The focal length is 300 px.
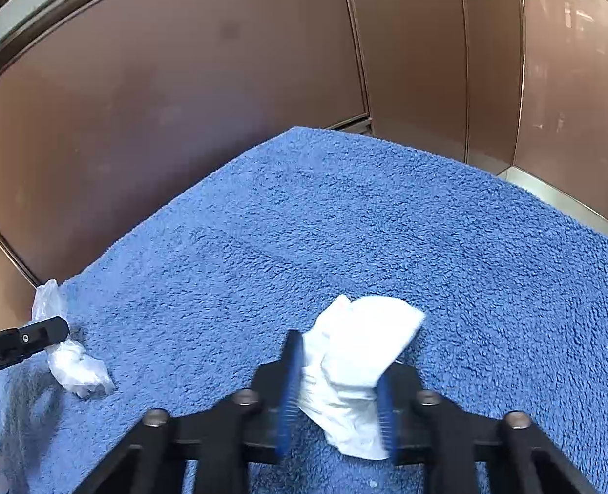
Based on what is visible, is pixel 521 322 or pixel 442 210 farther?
pixel 442 210

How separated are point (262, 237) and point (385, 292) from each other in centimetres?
10.2

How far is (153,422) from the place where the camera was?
6.4 centimetres

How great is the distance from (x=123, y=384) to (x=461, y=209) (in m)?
0.26

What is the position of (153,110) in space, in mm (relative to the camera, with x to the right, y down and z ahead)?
(-179, -160, 296)

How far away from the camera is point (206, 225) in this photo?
0.830ft

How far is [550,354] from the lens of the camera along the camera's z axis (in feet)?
0.34

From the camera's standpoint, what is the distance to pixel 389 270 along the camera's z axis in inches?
6.58

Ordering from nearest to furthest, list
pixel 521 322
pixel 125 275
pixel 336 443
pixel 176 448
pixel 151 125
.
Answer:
pixel 176 448 < pixel 336 443 < pixel 521 322 < pixel 125 275 < pixel 151 125

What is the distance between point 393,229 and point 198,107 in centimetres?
28.1

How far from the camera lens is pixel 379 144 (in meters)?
0.26

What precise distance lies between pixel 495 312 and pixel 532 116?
2.850 ft

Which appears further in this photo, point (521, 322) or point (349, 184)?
point (349, 184)

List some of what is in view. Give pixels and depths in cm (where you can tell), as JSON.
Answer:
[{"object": "crumpled white tissue", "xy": [358, 360], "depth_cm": 9.4}, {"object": "blue towel", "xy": [476, 247], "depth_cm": 16.0}, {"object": "wrapper", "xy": [70, 364]}]

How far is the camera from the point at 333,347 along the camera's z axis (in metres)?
0.10

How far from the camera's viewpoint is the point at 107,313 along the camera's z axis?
0.21 metres

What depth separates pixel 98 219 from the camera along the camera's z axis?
0.32m

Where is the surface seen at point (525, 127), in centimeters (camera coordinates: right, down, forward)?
(65.8, -37.8, 68.0)
